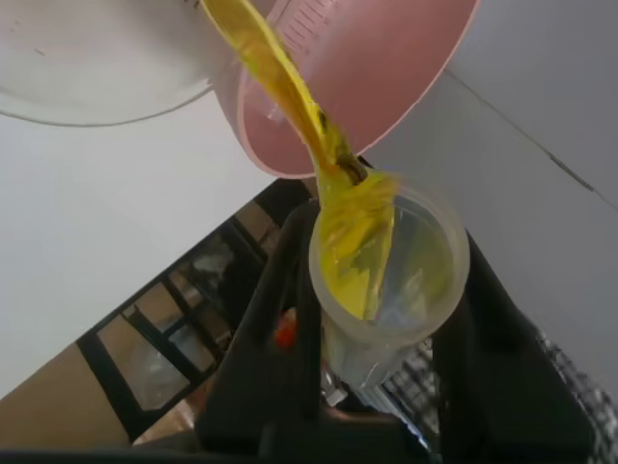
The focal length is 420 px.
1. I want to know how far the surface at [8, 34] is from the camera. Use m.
About 0.162 m.
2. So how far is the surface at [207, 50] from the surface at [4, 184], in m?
approx 0.118 m
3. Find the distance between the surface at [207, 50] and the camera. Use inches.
The camera is 8.8 in from the surface at [207, 50].
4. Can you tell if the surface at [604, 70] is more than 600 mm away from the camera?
No.
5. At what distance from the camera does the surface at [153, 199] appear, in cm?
Its depth is about 28.3 cm.
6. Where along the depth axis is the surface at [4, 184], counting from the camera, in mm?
It's roughly 206 mm from the lens.
